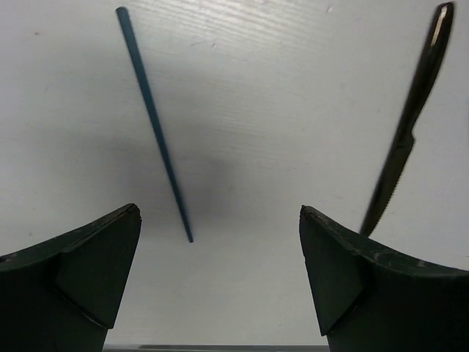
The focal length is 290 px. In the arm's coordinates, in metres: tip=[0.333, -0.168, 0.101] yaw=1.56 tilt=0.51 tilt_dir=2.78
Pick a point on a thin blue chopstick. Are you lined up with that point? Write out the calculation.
Thin blue chopstick: pixel (155, 125)
Going straight down, the gripper lands at: (202, 155)
Gap right in the image ≈ -0.034 m
Gap up in the image ≈ 0.027 m
Image right, in the arm's axes = (cos(yaw), sin(yaw)) = (cos(1.56), sin(1.56)) = (0.011, 1.000)
Image up, in the arm's axes = (-sin(yaw), cos(yaw)) = (-1.000, 0.011)
Move = gap right * image right + gap up * image up = -0.034 * (0.011, 1.000) + 0.027 * (-1.000, 0.011) = (-0.027, -0.034) m
Goal = tip + move = (0.333, -0.168) + (-0.027, -0.034) = (0.306, -0.202) m
Distance to move = sqrt((-0.027)^2 + (-0.034)^2) = 0.043 m
Lined up (within 0.02 m)? 0.043 >= 0.02, so no
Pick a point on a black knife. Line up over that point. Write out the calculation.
Black knife: pixel (407, 125)
Going straight down, the gripper lands at: (202, 155)
Gap right in the image ≈ 0.173 m
Gap up in the image ≈ 0.019 m
Image right, in the arm's axes = (cos(yaw), sin(yaw)) = (cos(1.56), sin(1.56)) = (0.011, 1.000)
Image up, in the arm's axes = (-sin(yaw), cos(yaw)) = (-1.000, 0.011)
Move = gap right * image right + gap up * image up = 0.173 * (0.011, 1.000) + 0.019 * (-1.000, 0.011) = (-0.017, 0.173) m
Goal = tip + move = (0.333, -0.168) + (-0.017, 0.173) = (0.316, 0.005) m
Distance to move = sqrt((-0.017)^2 + 0.173^2) = 0.174 m
Already lined up (within 0.02 m)? 0.174 >= 0.02, so no
